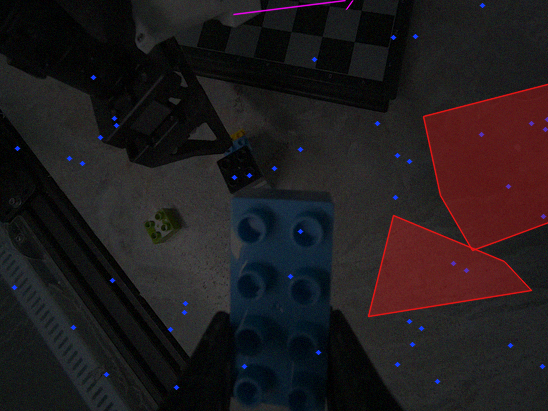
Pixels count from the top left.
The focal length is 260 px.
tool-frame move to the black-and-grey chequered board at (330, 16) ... 66 mm to the right, 105 mm up, 304 mm forward
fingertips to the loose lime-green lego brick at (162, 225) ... 283 mm
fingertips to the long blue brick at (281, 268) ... 27 mm
